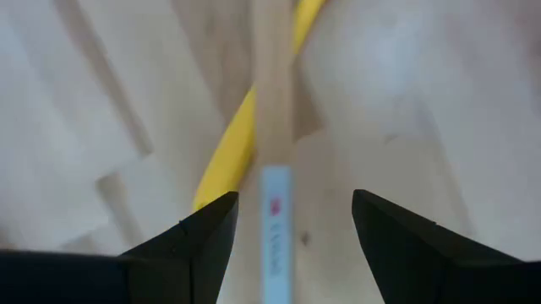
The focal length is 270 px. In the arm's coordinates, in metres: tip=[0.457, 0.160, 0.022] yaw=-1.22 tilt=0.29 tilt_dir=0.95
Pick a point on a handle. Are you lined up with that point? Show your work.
Handle: at (272, 160)
Going straight down, the gripper lands at: (301, 181)
Gap right in the picture ~ -0.013 m
Gap up in the picture ~ 0.012 m
Picture right, in the arm's axes = (cos(yaw), sin(yaw)) = (cos(-1.22), sin(-1.22)) = (0.344, -0.939)
Picture up, in the arm's axes = (-sin(yaw), cos(yaw)) = (0.939, 0.344)
Move = gap right * picture right + gap up * picture up = -0.013 * (0.344, -0.939) + 0.012 * (0.939, 0.344) = (0.007, 0.016) m
New position = tip + move = (0.457, 0.160) + (0.007, 0.016) = (0.464, 0.176) m
Distance to move = sqrt(0.007**2 + 0.016**2) = 0.017 m
Lined up (within 0.02 m)? 0.017 < 0.02, so yes
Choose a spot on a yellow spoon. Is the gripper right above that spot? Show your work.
Yellow spoon: at (226, 152)
Going straight down, the gripper lands at: (301, 181)
Gap right in the picture ~ -0.037 m
Gap up in the picture ~ 0.016 m
Picture right, in the arm's axes = (cos(yaw), sin(yaw)) = (cos(-1.22), sin(-1.22)) = (0.344, -0.939)
Picture up, in the arm's axes = (-sin(yaw), cos(yaw)) = (0.939, 0.344)
Move = gap right * picture right + gap up * picture up = -0.037 * (0.344, -0.939) + 0.016 * (0.939, 0.344) = (0.002, 0.040) m
New position = tip + move = (0.457, 0.160) + (0.002, 0.040) = (0.459, 0.200) m
Distance to move = sqrt(0.002**2 + 0.040**2) = 0.040 m
Lined up (within 0.02 m)? 0.040 >= 0.02, so no
